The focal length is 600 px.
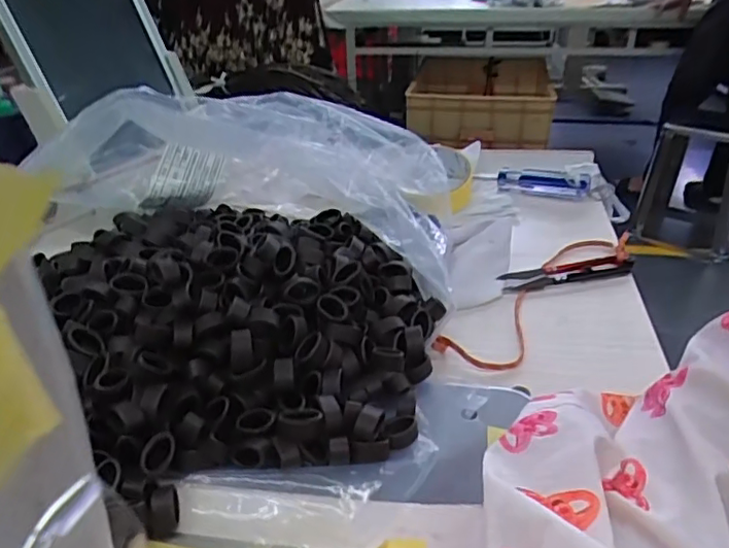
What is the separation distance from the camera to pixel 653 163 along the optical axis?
2.261m

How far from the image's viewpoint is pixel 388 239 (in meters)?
0.429

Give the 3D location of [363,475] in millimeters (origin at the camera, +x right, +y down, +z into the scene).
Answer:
(0, 97, 288)

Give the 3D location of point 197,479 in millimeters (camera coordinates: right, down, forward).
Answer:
(-81, 99, 289)

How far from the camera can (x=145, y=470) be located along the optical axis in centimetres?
27.5

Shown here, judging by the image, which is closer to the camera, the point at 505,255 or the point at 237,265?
the point at 237,265

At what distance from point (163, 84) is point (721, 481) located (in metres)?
0.584

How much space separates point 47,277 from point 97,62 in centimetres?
24.0

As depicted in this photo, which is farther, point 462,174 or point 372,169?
point 462,174

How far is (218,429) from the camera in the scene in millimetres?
295

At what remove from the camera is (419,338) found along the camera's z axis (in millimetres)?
345

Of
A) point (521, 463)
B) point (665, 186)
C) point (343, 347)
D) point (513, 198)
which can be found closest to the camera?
point (521, 463)

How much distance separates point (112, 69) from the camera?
547mm

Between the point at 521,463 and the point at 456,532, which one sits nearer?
the point at 521,463

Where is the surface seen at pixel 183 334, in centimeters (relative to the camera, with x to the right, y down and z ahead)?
(-9.9, 3.3, 32.8)

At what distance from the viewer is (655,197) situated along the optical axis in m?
2.358

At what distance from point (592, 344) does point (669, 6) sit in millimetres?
2402

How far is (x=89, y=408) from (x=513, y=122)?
2.525 metres

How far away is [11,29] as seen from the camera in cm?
48.6

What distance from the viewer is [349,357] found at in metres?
0.338

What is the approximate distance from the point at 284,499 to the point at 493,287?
23.3cm

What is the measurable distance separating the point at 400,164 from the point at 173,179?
19.0 centimetres

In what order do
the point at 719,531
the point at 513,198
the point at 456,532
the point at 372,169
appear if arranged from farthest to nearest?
the point at 513,198 > the point at 372,169 > the point at 456,532 > the point at 719,531
